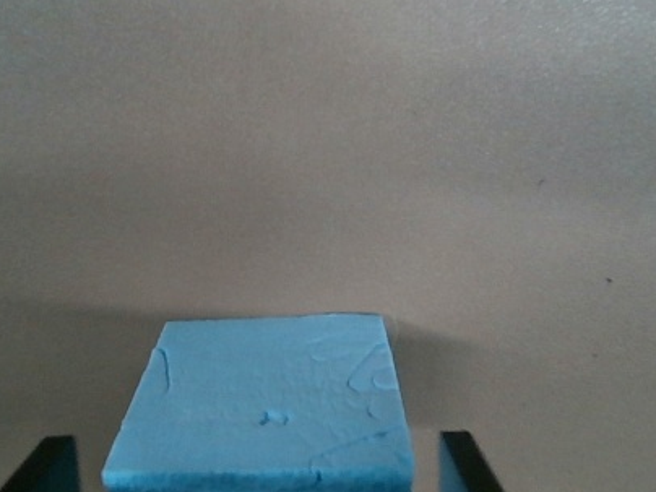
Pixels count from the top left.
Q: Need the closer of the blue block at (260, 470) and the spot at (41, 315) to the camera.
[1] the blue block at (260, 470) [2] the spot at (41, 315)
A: [1] the blue block at (260, 470)
